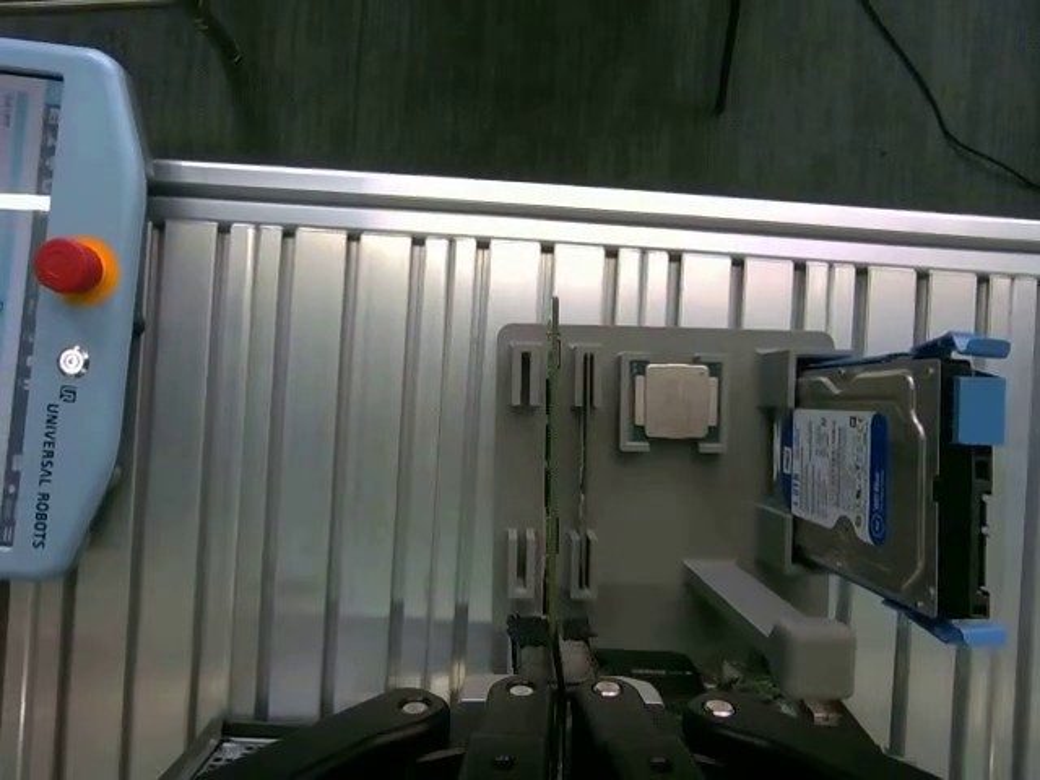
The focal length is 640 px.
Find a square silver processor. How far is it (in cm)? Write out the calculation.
Pixel: (676, 394)
Edges: (637, 401), (710, 401)
Apparent span = 710 - 637 = 73 px
Real span ≈ 4.3 cm
Distance = focal length * real span / apparent span = 640 * 4.3 / 73 = 37.7 cm
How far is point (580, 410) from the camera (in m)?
0.386
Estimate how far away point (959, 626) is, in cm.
23.9
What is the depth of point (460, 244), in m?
0.394
